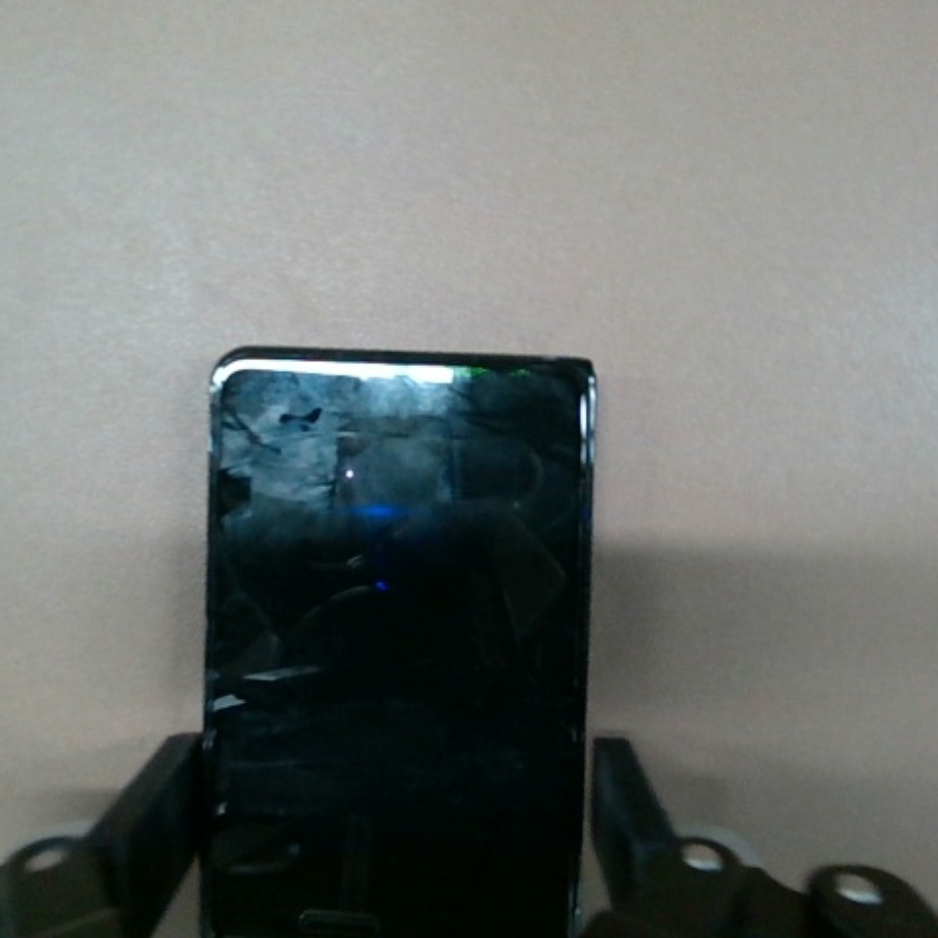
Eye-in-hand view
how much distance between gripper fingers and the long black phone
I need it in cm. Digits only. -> 5
